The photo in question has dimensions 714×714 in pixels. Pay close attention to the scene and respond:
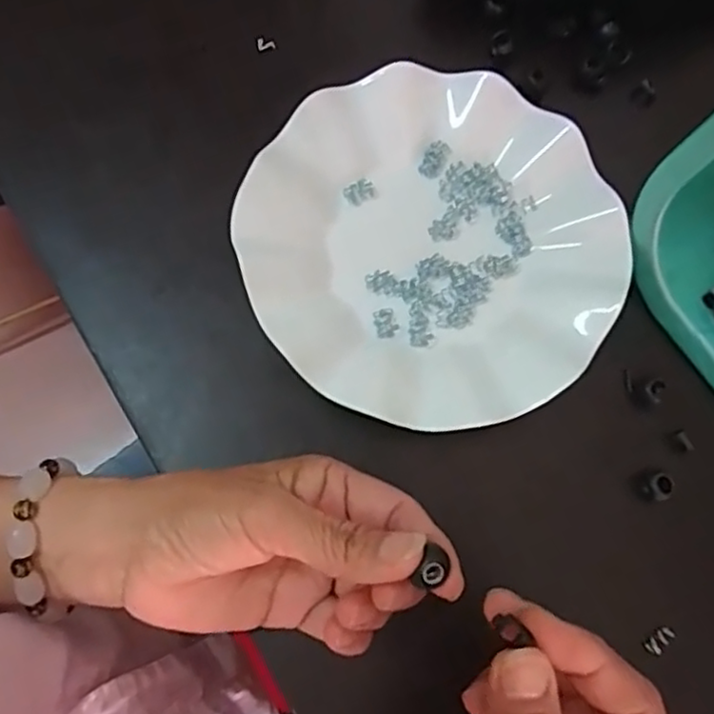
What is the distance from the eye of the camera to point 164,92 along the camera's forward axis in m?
0.372

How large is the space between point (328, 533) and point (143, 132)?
24.9 centimetres

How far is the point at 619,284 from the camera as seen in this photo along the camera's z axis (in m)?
0.331

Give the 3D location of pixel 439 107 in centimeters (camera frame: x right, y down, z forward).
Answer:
(4.3, -13.1, 35.5)

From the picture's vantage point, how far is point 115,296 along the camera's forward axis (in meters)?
0.339

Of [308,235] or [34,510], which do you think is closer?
[34,510]

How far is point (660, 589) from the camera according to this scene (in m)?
0.356

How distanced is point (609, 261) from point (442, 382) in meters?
0.104

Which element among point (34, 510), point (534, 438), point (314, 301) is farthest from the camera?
point (534, 438)

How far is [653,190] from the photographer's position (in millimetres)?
319

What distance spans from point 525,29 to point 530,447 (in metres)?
0.233

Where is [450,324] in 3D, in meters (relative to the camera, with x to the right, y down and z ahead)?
(0.047, -0.016, 0.340)

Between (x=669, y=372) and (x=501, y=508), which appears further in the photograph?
(x=501, y=508)

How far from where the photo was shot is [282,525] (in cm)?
23.8

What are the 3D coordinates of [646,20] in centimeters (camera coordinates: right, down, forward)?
(16.4, -19.1, 38.5)

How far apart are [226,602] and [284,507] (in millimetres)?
63

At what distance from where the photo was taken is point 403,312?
339mm

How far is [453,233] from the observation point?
1.156 ft

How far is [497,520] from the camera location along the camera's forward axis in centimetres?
38.1

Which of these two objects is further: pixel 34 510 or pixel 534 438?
pixel 534 438

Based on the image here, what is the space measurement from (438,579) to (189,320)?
183 mm

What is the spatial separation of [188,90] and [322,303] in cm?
14.8

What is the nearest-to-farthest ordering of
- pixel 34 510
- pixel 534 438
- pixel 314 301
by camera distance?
1. pixel 34 510
2. pixel 314 301
3. pixel 534 438
